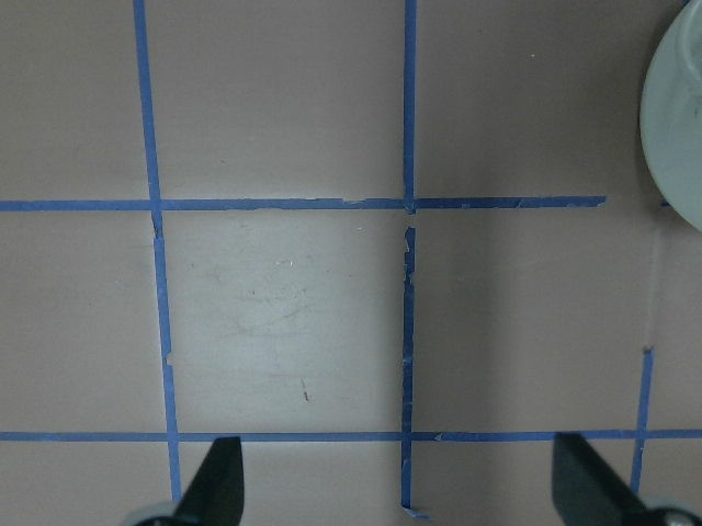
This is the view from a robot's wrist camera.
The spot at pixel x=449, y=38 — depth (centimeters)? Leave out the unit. 44.9
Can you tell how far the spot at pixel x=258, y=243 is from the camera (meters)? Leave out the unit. 0.485
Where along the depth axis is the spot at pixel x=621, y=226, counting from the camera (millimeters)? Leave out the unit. 480
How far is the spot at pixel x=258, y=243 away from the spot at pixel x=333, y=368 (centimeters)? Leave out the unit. 14.5
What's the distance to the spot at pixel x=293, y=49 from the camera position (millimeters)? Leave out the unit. 452
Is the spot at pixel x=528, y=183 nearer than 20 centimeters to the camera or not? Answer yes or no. no
